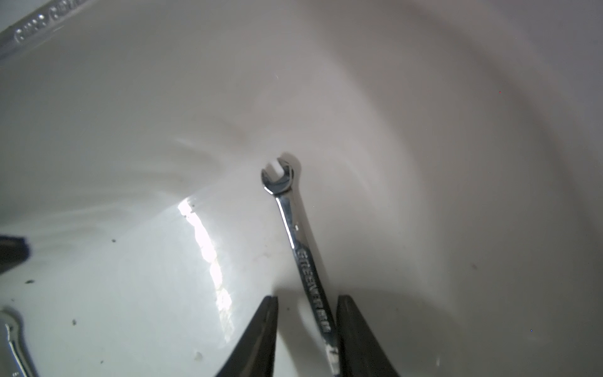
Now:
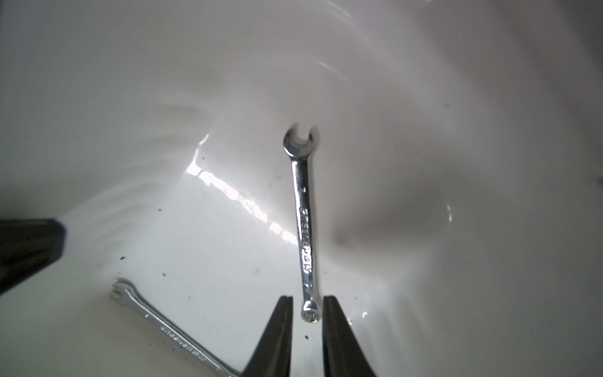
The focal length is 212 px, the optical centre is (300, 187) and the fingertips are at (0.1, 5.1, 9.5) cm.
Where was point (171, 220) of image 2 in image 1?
[119, 257]
